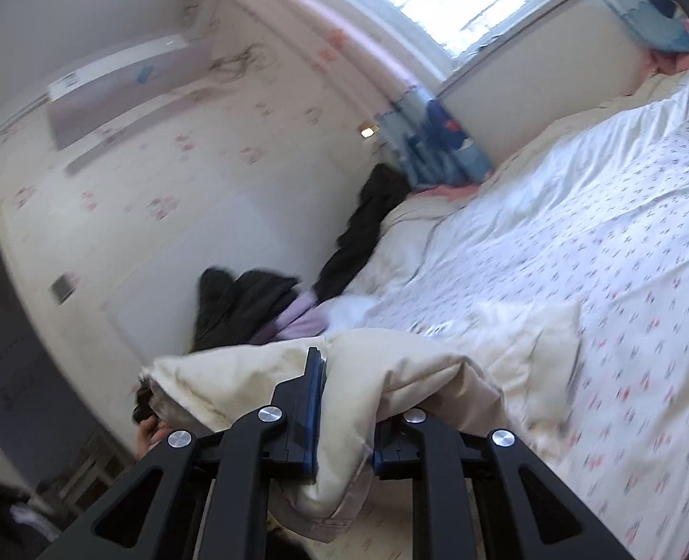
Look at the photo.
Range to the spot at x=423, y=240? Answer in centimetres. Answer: 104.4 centimetres, roughly.
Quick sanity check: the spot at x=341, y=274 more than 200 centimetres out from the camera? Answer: no
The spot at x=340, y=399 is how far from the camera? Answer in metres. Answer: The camera is 0.084 metres from the spot at x=340, y=399.
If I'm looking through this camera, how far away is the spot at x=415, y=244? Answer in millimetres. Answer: It's about 1047 millimetres away.
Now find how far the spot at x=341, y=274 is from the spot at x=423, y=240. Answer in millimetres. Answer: They're about 342 millimetres apart.
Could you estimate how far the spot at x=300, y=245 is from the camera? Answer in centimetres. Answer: Depth: 129.2 centimetres.
